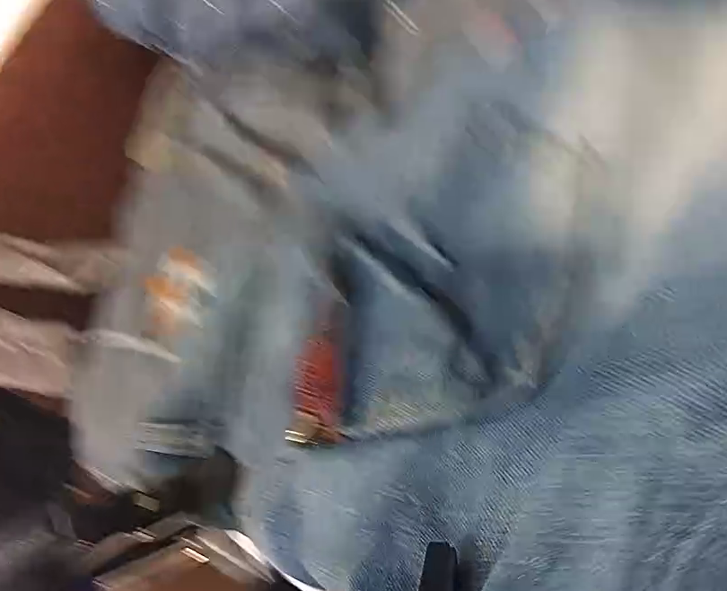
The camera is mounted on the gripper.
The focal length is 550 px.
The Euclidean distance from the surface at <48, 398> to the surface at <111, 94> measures 45.8 centimetres.
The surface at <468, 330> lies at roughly 14.7 centimetres from the camera.
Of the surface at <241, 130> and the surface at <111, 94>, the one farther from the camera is the surface at <111, 94>.
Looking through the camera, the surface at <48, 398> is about 67.7 centimetres away.
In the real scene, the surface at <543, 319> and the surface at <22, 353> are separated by 74.2 centimetres, point to point.
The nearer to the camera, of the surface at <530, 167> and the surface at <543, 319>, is the surface at <543, 319>.
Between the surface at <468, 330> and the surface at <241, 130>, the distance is 48.8 centimetres.
